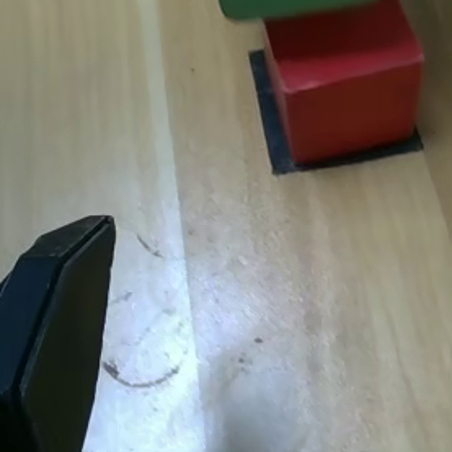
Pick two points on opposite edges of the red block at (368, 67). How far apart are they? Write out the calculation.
Physical size ≈ 4.2 cm
Opposite edges: (276, 94), (422, 53)
Size in the image = √((422 - 276)² + (94 - 53)²) = 152 px
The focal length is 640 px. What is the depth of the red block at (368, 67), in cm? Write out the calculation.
Depth = focal length · physical size / size in the image = 640 · 4.2 / 152 = 17.7 cm
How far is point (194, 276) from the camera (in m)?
0.20
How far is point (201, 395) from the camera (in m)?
0.18
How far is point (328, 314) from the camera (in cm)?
18.4
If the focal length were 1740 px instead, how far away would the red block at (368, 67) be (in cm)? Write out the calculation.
Depth = focal length · physical size / size in the image = 1740 · 4.2 / 152 = 48.1 cm
